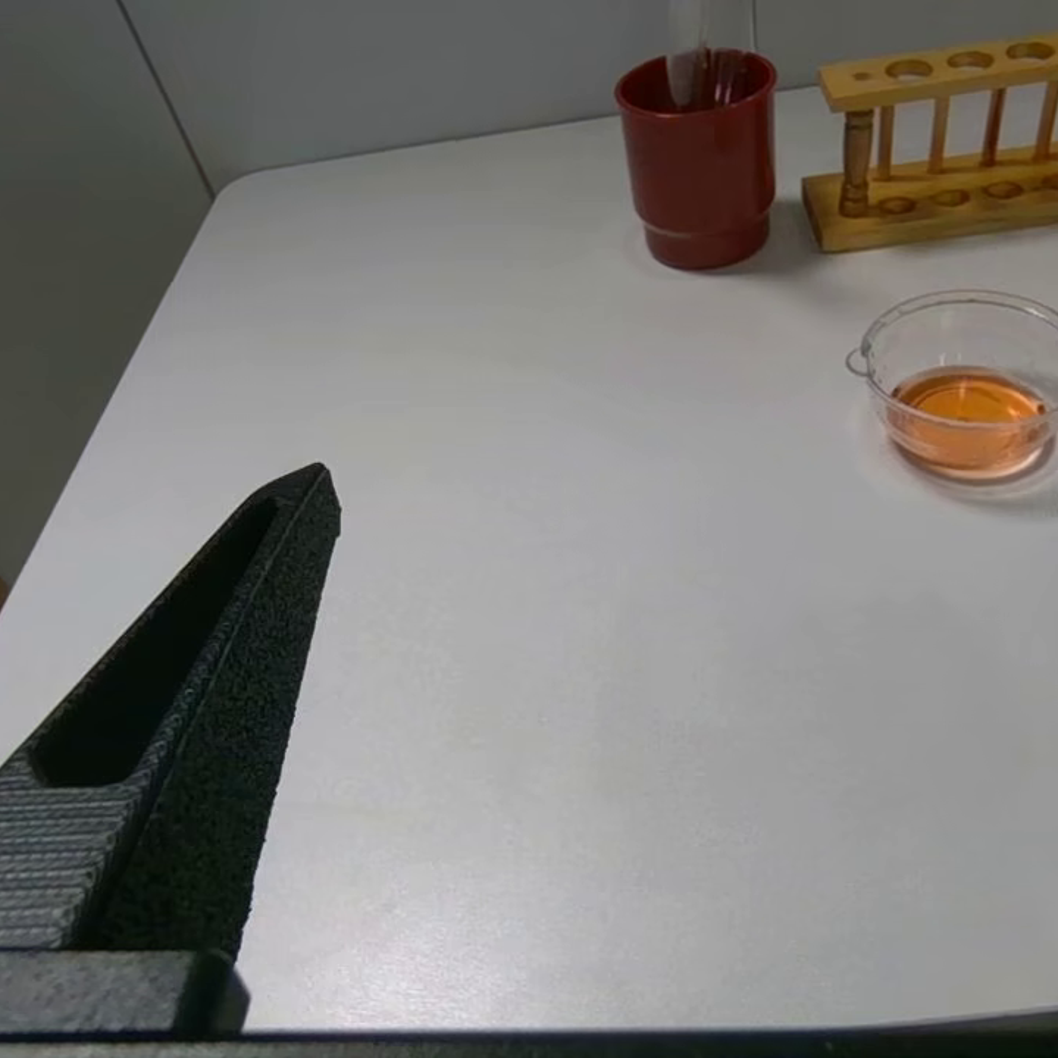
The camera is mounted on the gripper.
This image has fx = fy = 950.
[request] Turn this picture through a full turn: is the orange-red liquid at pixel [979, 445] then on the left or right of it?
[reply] right
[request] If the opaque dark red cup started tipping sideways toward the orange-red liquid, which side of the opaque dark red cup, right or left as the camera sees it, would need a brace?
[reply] right
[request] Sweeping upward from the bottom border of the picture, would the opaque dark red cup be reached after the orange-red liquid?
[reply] yes
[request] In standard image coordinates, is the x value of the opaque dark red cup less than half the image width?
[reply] no
